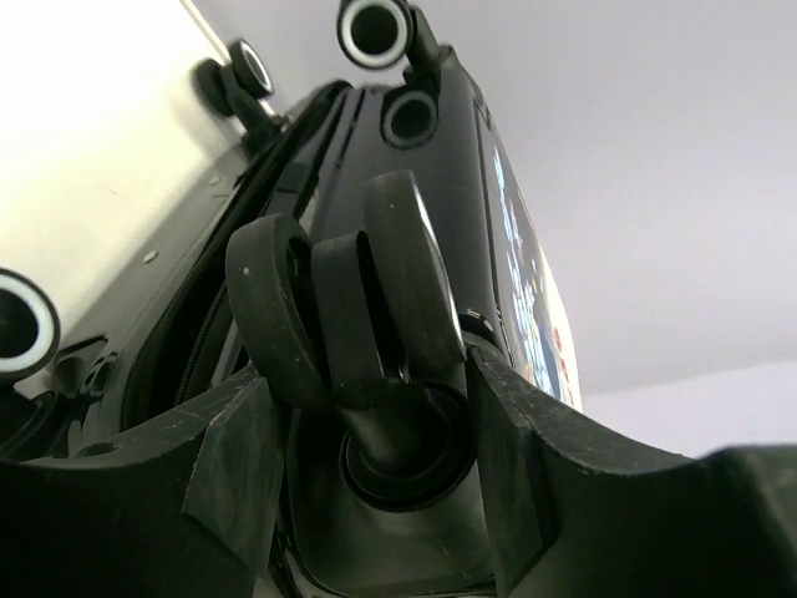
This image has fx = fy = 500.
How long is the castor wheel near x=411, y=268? 5.1 cm
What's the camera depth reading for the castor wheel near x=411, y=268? 11.9 cm
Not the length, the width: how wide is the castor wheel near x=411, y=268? 1.6 cm
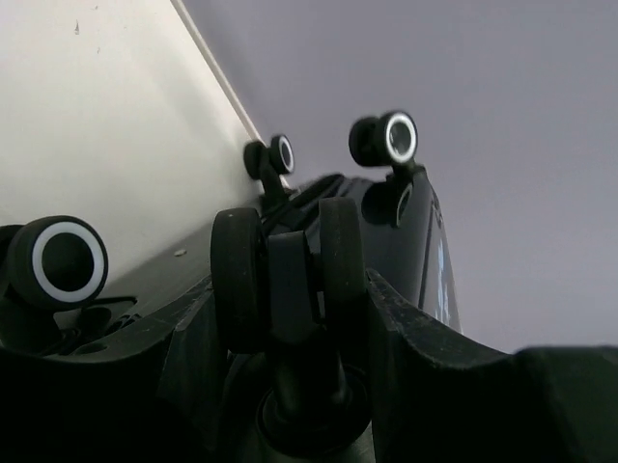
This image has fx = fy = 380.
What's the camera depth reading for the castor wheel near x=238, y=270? 12.7 cm
